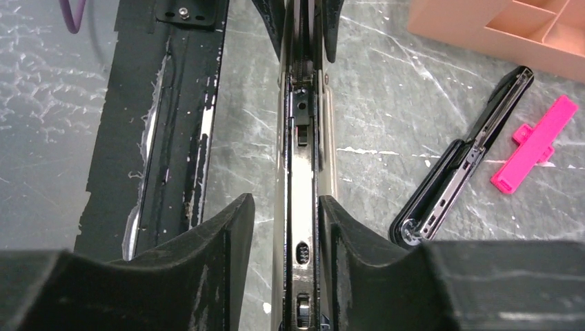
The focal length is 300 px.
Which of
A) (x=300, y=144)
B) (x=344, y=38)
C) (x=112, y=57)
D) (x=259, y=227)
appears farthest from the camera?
(x=344, y=38)

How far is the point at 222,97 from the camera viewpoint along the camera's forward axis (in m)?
0.35

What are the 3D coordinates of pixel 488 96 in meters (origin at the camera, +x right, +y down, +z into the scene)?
(0.253, -0.090, 0.394)

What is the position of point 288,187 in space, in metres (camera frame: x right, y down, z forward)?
(-0.005, 0.011, 0.139)

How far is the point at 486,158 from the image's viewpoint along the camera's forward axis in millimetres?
371

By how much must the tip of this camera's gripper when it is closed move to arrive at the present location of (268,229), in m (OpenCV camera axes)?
(-0.025, 0.050, 0.166)

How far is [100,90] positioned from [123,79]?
0.03 metres

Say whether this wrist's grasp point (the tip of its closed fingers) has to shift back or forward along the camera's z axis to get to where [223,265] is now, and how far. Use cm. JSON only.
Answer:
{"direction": "back", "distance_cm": 6.8}

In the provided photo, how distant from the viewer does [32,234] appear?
28.3 cm

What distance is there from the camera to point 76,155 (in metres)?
0.30

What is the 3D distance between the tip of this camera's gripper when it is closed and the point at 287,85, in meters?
0.06

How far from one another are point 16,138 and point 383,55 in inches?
16.75

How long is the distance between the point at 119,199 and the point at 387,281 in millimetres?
322

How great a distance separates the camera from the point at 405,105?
1.229 feet

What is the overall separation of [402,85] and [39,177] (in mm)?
417

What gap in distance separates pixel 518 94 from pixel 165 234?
17.36 inches

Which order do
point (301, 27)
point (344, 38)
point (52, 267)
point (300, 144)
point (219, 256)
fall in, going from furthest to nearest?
point (344, 38)
point (301, 27)
point (300, 144)
point (219, 256)
point (52, 267)

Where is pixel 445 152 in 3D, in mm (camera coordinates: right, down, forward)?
(179, -14, 361)

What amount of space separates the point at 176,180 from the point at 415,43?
34.9 centimetres

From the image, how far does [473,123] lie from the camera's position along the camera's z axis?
0.38 m

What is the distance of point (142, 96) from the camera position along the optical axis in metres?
0.33

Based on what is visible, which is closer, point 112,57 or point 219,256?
point 219,256

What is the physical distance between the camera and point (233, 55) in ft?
1.19

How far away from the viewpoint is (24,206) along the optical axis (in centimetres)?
28.8

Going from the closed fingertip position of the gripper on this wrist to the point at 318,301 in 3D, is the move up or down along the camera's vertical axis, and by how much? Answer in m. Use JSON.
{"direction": "down", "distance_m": 0.037}

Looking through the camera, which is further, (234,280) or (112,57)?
(112,57)

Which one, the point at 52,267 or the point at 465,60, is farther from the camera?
the point at 465,60
